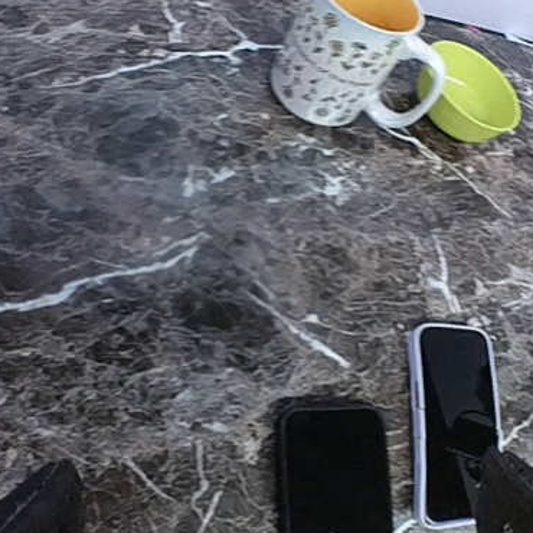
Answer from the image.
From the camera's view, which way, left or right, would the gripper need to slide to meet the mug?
Right

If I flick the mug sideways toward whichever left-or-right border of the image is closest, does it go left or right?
Right

